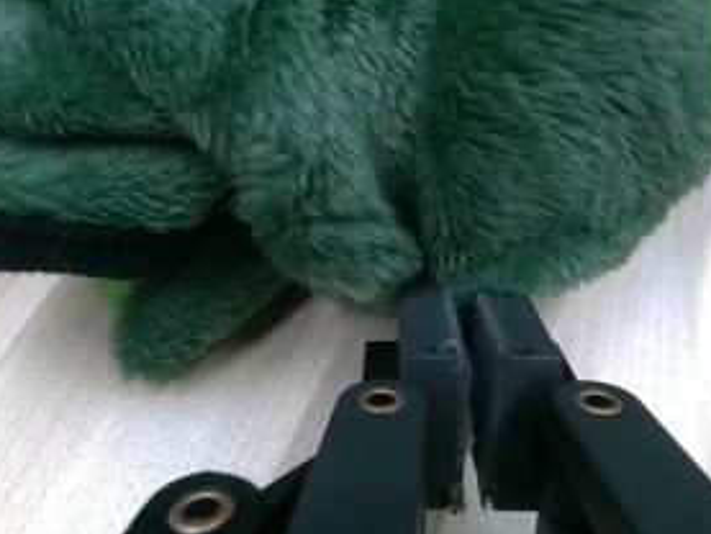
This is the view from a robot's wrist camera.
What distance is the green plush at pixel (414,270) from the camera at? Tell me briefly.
Maybe 3.5 inches.
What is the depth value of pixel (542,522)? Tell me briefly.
2.8 inches.
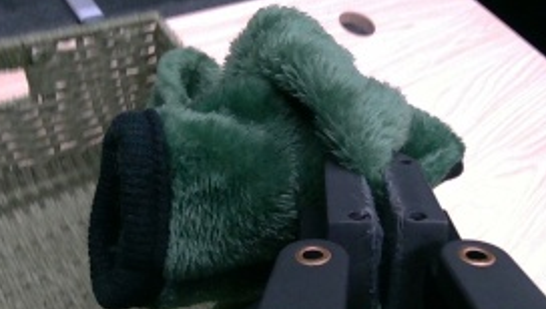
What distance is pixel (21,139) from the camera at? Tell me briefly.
Maybe 13.0 inches.
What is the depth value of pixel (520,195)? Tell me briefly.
17.0 inches.
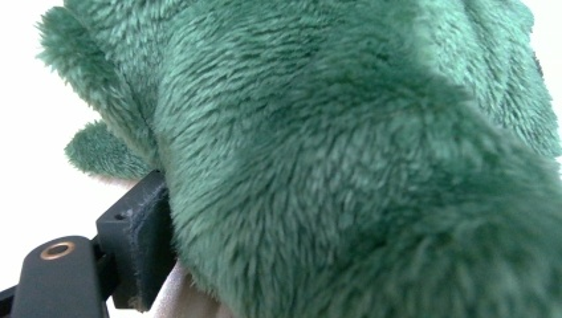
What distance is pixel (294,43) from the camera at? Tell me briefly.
Maybe 2.8 inches.
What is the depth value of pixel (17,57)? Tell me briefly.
5.0 inches.
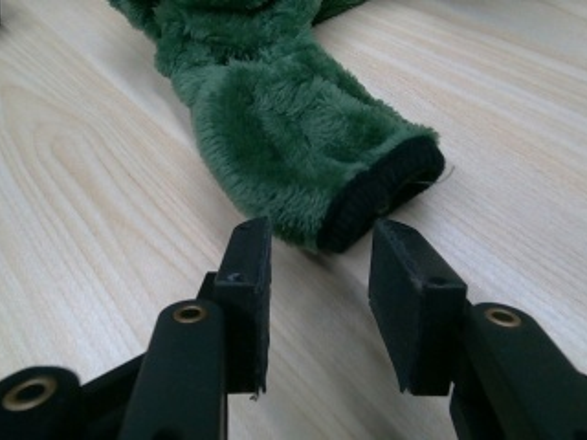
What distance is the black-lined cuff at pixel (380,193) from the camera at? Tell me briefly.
Maybe 3.9 inches.
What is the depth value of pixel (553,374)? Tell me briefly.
2.1 inches.
